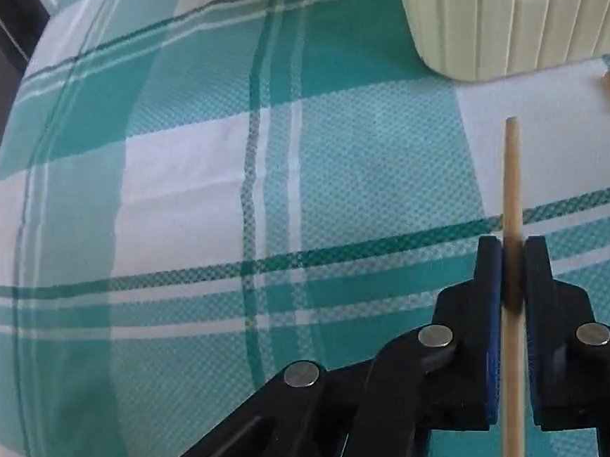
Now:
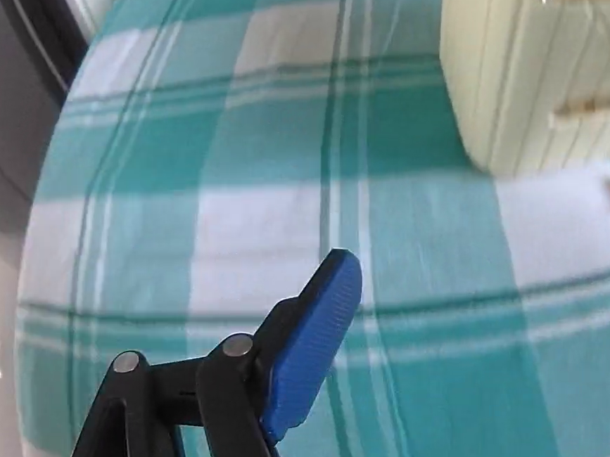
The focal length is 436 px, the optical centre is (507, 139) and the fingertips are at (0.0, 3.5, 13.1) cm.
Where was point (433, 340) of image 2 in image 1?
[374, 293]
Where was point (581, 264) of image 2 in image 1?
[570, 185]
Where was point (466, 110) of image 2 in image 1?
out of view
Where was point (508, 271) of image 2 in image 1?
[472, 198]
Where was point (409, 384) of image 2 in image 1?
[343, 351]
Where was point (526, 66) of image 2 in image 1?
out of view
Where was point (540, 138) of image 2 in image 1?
[501, 16]
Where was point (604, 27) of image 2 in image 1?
out of view
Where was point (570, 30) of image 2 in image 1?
out of view
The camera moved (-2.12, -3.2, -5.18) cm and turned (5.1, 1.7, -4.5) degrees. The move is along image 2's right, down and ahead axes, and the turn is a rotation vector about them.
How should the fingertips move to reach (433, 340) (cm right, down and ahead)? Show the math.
Same point in image 1: (374, 293)
Lens distortion: noticeable, but triangulation still works here
Without the rotation = (374, 293) rotated by (-5.1, -1.7, 4.5) degrees = (341, 328)
Shift in x = 341 − 433 = -92 px
Pixels from centre = 341 − 507 = -166 px
Depth = (focal length × move right − pixels from centre × move ahead) ÷ shift = (436 × (-2.12) − (-166) × (-5.18)) ÷ (-92) = (-924.32 − 859.88) ÷ (-92) = -1784.2 ÷ (-92) = 19.4 cm
Right of the camera ≈ -3.6 cm
Down from the camera ≈ 9.9 cm
From the fingertips = (right, down, depth) − fingertips = (-3.6, 9.9, 19.4) − (0.0, 3.5, 13.1) = (-3.6, 6.4, 6.3) cm
Between the fingers? no
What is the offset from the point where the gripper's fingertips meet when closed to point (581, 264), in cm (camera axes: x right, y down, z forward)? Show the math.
Same point in image 1: (570, 185)
Lens distortion: too large to triangulate
Depth by eye ≈ 22.6 cm
Right of the camera ≈ 4.0 cm
Down from the camera ≈ 6.7 cm
From the fingertips = (right, down, depth) − fingertips = (4.0, 6.7, 22.6) − (0.0, 3.5, 13.1) = (4.0, 3.2, 9.5) cm
Between the fingers? no
